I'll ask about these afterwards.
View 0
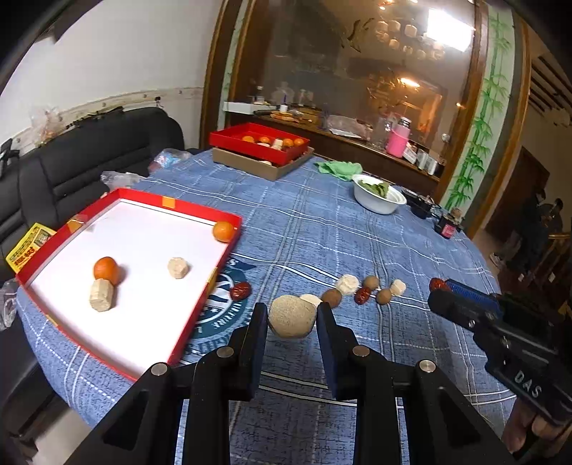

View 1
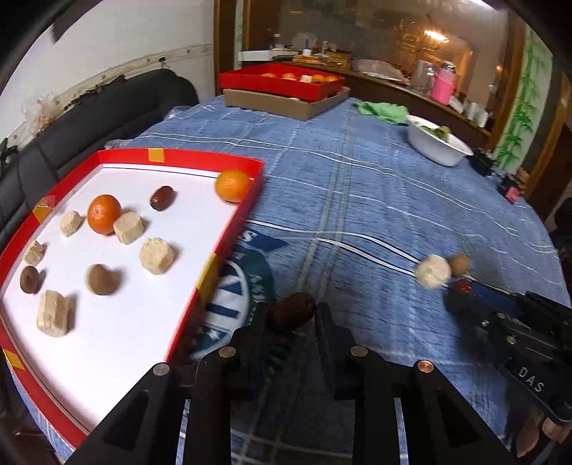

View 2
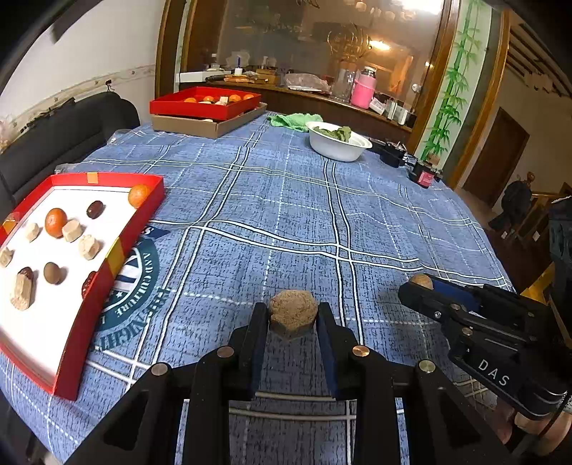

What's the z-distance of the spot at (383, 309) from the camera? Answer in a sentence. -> It's 19.3 cm away.
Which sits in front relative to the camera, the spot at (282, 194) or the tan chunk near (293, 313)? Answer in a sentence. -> That's the tan chunk near (293, 313).
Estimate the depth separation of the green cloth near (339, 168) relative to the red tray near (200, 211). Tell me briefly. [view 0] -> Something like 31.8 cm.
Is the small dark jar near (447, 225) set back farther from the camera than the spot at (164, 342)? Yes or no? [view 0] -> Yes
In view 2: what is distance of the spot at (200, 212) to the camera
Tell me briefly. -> Approximately 24.2 cm.
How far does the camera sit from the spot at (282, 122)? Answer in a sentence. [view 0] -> The spot at (282, 122) sits about 94.0 cm away.
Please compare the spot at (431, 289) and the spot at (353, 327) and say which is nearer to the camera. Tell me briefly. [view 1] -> The spot at (353, 327), it seems.
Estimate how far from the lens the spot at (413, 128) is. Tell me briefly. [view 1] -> Somewhere near 30.8 cm.
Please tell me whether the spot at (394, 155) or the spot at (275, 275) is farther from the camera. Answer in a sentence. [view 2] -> The spot at (394, 155), it's more distant.
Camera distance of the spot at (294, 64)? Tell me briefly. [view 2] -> 81.7 cm.
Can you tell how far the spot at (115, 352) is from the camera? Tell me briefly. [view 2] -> Estimated at 11.7 cm.
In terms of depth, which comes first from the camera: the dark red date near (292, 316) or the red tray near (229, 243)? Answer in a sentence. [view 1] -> It looks like the dark red date is nearer.
